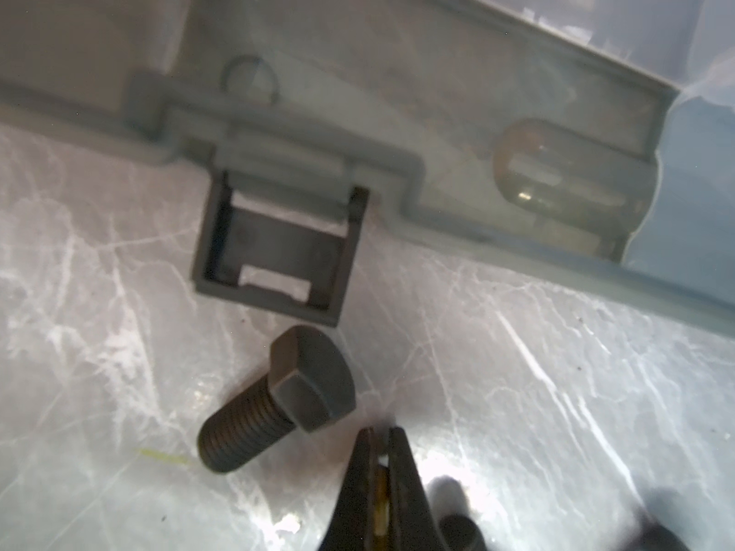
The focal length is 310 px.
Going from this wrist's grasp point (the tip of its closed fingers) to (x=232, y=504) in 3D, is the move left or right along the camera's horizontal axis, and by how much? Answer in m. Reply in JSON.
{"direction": "left", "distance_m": 0.045}

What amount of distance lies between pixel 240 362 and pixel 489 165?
3.66 inches

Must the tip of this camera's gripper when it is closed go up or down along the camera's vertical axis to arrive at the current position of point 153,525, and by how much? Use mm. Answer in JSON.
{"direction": "down", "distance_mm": 22}

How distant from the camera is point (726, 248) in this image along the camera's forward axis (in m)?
0.097

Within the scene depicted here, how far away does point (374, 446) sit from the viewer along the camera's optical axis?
9.0 centimetres

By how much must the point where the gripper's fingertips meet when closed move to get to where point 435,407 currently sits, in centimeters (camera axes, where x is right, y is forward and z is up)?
(1.8, 0.4, 1.0)

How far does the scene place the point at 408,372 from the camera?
9.8 centimetres

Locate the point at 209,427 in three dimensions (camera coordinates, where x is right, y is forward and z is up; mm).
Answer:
(-41, 84, -37)

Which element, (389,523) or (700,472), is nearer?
(389,523)

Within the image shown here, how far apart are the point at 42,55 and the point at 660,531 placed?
23.4 cm

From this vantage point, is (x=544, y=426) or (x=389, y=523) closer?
(x=389, y=523)

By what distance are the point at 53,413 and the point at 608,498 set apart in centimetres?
17.9

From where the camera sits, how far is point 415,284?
9.5cm

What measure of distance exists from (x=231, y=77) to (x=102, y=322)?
0.074 metres

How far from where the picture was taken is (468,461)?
3.99 inches

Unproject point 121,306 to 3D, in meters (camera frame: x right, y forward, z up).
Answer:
(-0.070, 0.092, -0.008)

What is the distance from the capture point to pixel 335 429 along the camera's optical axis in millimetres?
98

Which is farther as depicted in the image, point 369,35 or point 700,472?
point 700,472

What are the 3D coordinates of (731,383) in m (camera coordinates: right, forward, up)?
(0.128, 0.103, -0.035)

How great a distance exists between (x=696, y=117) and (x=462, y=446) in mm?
120

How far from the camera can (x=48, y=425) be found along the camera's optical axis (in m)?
0.095

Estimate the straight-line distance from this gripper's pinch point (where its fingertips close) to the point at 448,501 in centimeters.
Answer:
3.2

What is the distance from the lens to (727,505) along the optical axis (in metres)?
0.108

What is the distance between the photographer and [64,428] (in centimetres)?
9.5

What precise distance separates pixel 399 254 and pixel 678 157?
9.1cm
